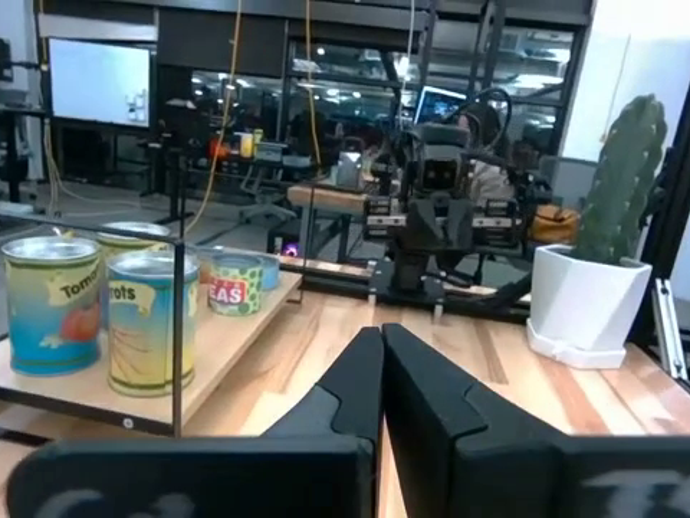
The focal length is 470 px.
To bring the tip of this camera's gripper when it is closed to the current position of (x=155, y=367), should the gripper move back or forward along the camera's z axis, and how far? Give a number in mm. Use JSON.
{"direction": "forward", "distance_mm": 236}

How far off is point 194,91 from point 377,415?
3.984 meters

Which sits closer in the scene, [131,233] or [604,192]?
[131,233]

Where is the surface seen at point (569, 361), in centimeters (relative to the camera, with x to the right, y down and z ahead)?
(29.5, 13.5, 61.4)

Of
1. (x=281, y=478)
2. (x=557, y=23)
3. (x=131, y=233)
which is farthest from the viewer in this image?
(x=557, y=23)

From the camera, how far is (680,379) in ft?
2.021

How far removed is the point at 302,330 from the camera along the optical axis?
0.622 meters

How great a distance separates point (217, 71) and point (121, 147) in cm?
98.7

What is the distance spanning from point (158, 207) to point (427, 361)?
3867mm

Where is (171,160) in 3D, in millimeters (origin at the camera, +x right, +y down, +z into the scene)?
(-1260, -715, 3358)

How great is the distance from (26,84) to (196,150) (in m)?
1.670

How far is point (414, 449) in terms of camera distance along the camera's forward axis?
7.6cm

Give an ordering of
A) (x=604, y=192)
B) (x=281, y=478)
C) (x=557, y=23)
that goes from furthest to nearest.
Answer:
(x=557, y=23)
(x=604, y=192)
(x=281, y=478)

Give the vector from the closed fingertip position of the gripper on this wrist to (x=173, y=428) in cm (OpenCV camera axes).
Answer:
(-13.0, 10.0, 21.6)

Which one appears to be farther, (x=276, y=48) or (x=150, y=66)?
(x=276, y=48)

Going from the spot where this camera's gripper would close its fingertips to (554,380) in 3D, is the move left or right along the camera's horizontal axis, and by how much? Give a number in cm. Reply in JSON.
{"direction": "right", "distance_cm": 24.6}

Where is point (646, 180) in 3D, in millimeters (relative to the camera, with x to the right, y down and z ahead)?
(378, -98, 588)

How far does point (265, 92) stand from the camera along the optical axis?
3.626 meters

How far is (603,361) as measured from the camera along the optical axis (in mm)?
611

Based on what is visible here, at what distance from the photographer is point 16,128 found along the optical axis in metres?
3.539

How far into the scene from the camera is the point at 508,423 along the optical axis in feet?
0.201

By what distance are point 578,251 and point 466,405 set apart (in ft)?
2.079

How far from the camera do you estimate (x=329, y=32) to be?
142.84 inches

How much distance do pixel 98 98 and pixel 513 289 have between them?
3.499 metres

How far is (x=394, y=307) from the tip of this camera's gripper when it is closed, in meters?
0.643

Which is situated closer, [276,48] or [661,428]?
[661,428]

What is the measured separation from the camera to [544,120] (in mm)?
3618
